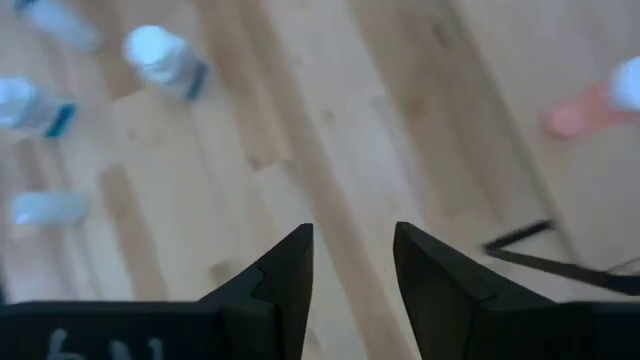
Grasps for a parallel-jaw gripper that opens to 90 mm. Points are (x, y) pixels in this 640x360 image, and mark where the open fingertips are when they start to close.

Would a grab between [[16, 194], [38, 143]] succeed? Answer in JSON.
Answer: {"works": false, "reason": "misses"}

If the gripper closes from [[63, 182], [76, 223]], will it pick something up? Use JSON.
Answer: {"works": false, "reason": "slips"}

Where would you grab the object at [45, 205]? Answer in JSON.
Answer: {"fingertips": [[49, 233], [56, 183]]}

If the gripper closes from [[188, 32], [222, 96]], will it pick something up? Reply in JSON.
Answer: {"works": false, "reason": "slips"}

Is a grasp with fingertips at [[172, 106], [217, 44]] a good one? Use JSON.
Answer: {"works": false, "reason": "slips"}

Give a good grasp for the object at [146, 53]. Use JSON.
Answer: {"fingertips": [[145, 87], [193, 36]]}

